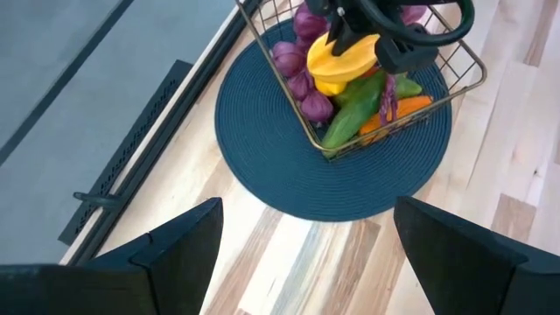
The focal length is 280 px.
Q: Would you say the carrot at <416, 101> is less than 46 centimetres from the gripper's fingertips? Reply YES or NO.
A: YES
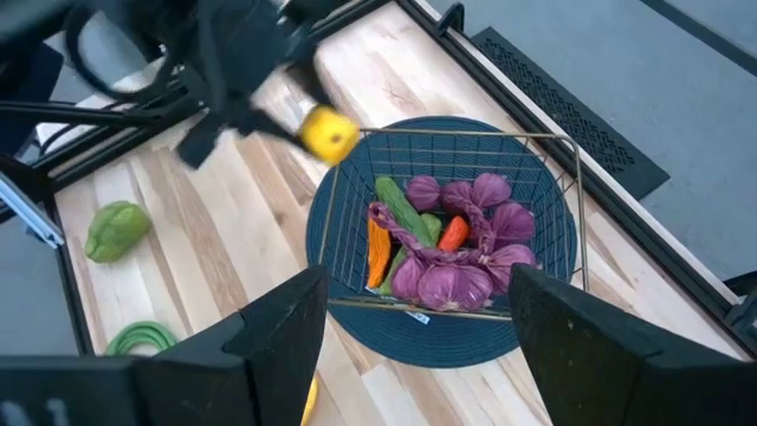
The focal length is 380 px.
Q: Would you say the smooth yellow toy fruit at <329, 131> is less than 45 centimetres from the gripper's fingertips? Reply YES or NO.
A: YES
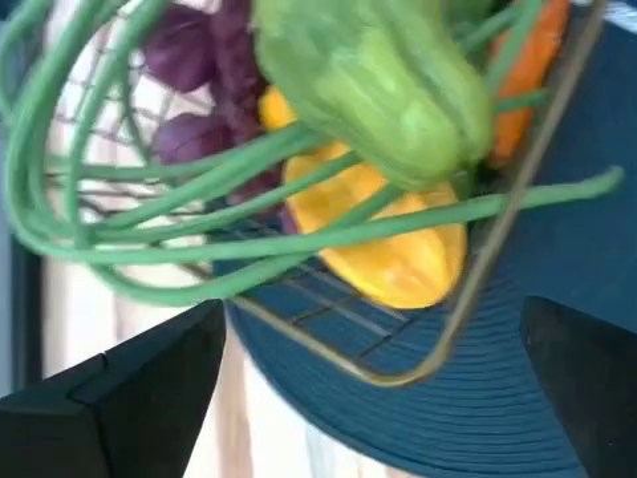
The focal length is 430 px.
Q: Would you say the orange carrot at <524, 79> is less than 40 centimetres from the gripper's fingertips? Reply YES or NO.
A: YES
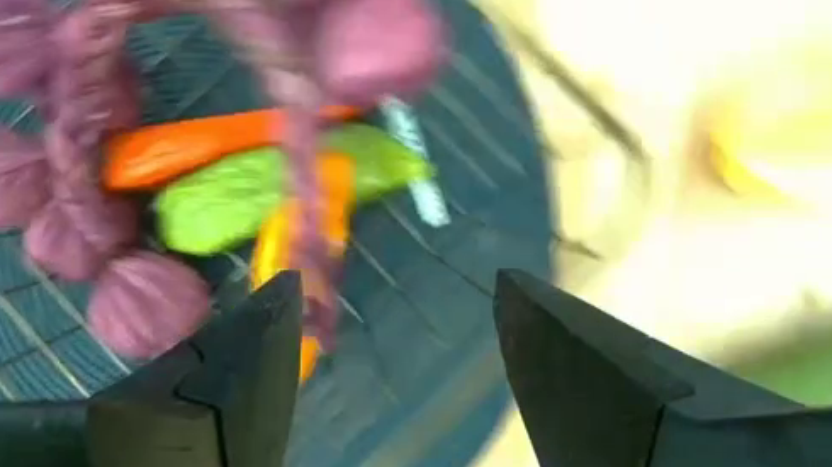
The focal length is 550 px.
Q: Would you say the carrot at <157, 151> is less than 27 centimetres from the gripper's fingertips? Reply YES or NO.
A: YES
